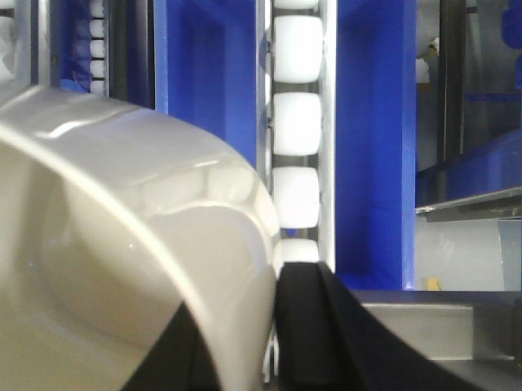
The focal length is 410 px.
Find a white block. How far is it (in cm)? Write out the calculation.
Location: (298, 114)
Endpoints: (297, 92), (297, 155)
Apparent size = 155 - 92 = 63 px
Actual size ~ 3.1 cm
Distance from the camera = focal length * actual size / apparent size = 410 * 3.1 / 63 = 20.2 cm
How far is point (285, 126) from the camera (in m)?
0.199
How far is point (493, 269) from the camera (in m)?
0.877
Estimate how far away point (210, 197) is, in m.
0.096
